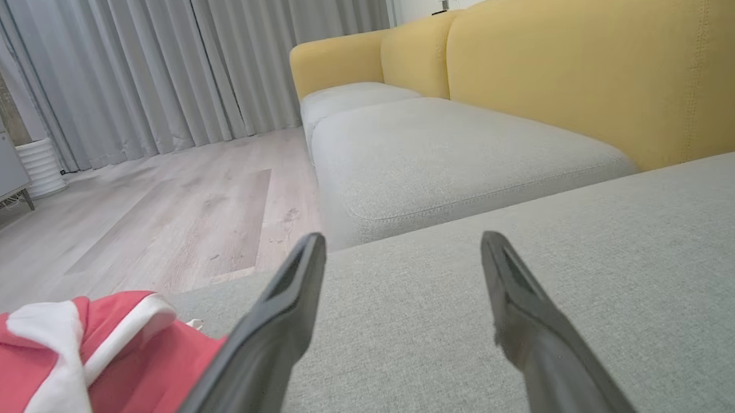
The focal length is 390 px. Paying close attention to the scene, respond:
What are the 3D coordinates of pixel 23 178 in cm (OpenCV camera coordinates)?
(-200.5, -16.3, 238.8)

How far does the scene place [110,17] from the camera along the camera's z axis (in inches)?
123.28

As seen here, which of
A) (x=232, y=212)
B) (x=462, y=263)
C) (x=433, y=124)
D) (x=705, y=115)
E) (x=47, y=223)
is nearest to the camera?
(x=462, y=263)

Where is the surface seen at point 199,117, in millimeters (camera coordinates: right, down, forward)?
(-1429, -758, 3476)

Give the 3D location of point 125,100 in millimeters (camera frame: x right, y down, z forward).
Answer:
(-1964, -864, 3328)

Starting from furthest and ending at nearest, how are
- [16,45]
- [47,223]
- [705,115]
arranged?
[16,45] > [47,223] > [705,115]

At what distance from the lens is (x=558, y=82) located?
0.907 meters

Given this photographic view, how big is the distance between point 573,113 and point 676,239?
2.104ft

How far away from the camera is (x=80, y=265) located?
5.066ft

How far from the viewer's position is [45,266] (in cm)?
159.7

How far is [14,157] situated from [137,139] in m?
1.125

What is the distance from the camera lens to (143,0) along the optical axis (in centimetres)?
313.4

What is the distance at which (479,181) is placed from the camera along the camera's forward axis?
0.649m

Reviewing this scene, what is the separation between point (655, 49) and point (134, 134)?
3.727 m

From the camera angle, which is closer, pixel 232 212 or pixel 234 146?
pixel 232 212

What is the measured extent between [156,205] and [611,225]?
2.165 metres

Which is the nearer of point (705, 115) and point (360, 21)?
point (705, 115)

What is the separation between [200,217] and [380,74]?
1584mm

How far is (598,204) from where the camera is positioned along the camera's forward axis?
1.387 feet

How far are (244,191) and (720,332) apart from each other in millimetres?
2010

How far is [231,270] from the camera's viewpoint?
127.8cm

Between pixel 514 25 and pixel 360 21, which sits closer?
pixel 514 25

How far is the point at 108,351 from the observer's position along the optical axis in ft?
0.694
